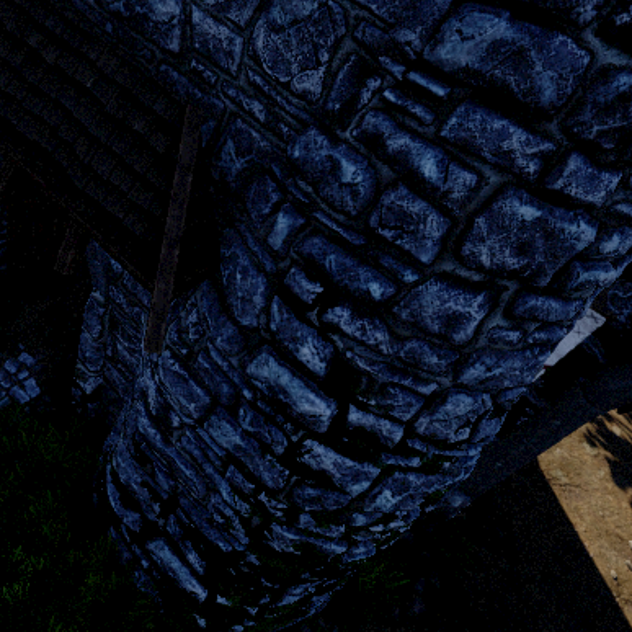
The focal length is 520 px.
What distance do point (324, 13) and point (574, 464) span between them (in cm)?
1286

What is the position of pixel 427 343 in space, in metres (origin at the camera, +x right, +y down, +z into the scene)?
(0.84, 0.19, 4.24)

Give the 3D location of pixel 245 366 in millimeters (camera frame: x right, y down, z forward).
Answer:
(-681, 459, 4992)

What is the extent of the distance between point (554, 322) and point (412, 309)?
43.9 inches

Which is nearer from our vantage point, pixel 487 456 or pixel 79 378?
pixel 79 378

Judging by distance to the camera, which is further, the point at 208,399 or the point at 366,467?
the point at 208,399

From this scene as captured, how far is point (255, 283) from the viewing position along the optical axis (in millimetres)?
4679

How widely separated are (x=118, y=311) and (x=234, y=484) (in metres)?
2.95

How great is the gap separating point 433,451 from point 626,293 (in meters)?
3.56

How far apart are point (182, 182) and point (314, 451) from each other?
2.71 meters

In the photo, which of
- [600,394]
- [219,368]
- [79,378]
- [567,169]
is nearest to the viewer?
[567,169]

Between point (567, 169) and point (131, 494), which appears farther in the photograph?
point (131, 494)

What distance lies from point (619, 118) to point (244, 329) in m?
3.31

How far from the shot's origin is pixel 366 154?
3757mm

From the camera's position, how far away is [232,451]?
5.51 meters

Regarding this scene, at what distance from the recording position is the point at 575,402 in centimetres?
766

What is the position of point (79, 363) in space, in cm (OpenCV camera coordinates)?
(-377, 74, 812)

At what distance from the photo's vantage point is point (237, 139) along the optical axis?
4540mm

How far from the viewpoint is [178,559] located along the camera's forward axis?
289 inches

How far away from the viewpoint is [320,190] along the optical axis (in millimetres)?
4034

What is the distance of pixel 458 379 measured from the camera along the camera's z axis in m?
4.38

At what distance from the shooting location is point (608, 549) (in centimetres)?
1239

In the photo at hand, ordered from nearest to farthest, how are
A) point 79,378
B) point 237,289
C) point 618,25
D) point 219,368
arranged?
point 618,25, point 237,289, point 219,368, point 79,378
